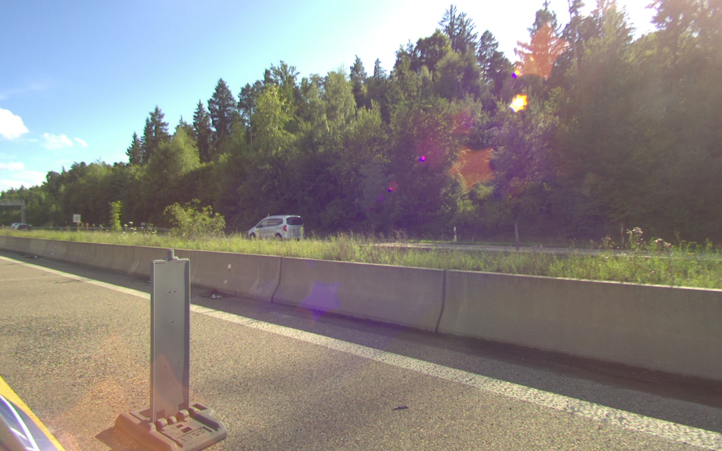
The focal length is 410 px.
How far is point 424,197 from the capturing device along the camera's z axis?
108 feet

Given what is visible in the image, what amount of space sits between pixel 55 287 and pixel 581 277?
1106cm

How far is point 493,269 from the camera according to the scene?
215 inches

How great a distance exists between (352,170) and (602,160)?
18.6 metres

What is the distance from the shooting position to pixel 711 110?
2105 centimetres

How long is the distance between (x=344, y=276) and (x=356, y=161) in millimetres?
27304

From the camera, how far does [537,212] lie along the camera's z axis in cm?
2641

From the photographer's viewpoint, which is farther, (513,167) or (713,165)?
(513,167)

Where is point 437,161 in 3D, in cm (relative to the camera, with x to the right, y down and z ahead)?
(590, -477, 3192)

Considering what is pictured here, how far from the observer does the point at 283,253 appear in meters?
8.25

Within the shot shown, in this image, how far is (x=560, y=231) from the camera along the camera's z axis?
24.9m

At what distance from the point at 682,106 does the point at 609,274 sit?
24.8 m

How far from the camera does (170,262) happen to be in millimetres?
10714

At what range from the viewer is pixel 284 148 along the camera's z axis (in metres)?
41.8

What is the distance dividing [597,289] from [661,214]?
23.1 m

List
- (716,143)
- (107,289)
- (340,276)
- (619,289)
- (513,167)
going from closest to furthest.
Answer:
1. (619,289)
2. (340,276)
3. (107,289)
4. (716,143)
5. (513,167)

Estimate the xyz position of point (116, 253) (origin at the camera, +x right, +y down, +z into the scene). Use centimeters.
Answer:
(-792, 86, 1317)

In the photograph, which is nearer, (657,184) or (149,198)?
(657,184)

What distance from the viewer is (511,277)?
5.00 meters

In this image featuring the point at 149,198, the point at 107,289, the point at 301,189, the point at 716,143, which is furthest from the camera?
the point at 149,198

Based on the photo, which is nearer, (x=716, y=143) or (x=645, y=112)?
(x=716, y=143)

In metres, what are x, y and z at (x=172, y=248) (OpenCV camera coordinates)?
(-5.25, 0.63, 11.36)

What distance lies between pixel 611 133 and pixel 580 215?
4941 mm
